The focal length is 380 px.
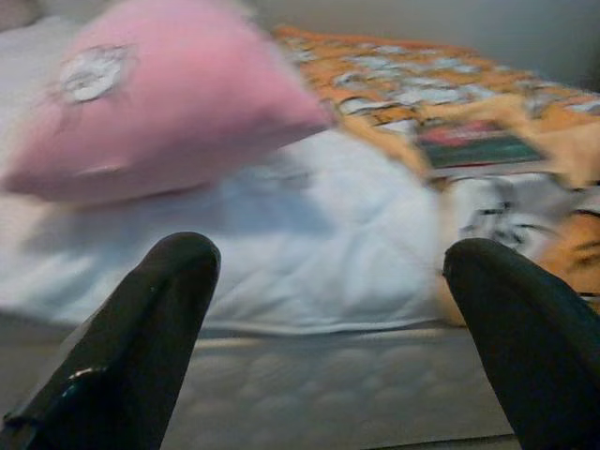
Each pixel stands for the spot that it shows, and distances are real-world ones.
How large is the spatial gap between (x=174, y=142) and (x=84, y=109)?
78mm

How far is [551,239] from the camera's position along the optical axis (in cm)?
41.3

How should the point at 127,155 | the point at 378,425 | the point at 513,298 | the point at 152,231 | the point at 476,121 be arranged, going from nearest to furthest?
the point at 513,298
the point at 127,155
the point at 152,231
the point at 378,425
the point at 476,121

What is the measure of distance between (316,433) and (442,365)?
0.175 meters

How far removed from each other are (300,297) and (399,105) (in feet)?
1.602

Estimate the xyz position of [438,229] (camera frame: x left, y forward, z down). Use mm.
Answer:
(-149, 424, 1)

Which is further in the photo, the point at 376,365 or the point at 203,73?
the point at 376,365

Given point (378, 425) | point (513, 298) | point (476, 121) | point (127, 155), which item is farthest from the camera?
point (476, 121)

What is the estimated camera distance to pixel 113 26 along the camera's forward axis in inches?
15.36

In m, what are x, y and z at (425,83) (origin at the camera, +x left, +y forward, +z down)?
(-0.295, 0.928, -0.349)

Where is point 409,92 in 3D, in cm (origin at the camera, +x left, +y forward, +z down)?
(-23.3, 84.6, -29.9)

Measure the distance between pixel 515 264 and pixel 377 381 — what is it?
38.8cm

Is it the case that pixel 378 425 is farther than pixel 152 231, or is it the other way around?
pixel 378 425

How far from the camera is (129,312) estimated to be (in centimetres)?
6.5

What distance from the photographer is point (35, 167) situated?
0.302 meters

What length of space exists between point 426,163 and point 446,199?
7.1cm

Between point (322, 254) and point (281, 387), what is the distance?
153mm

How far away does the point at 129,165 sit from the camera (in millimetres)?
310

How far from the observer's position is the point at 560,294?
0.071 meters

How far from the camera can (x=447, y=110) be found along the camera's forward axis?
2.187ft

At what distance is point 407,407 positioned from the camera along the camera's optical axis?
1.538ft

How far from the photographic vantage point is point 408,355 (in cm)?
41.8

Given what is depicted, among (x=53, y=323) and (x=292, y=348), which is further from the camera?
(x=292, y=348)
